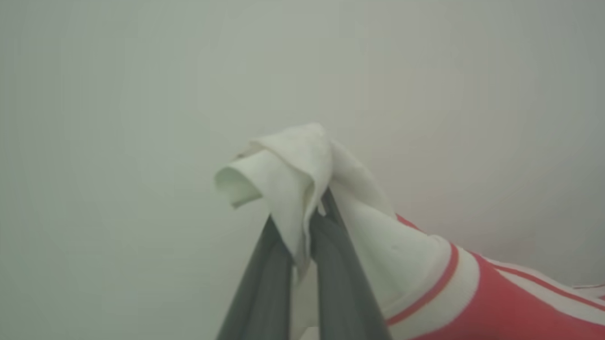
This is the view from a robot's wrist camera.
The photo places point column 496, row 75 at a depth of twenty-seven centimetres.
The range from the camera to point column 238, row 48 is twenty-six centimetres.
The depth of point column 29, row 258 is thirty-one centimetres.
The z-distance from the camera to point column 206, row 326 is thirty-four centimetres.
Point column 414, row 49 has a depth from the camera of twenty-six centimetres.
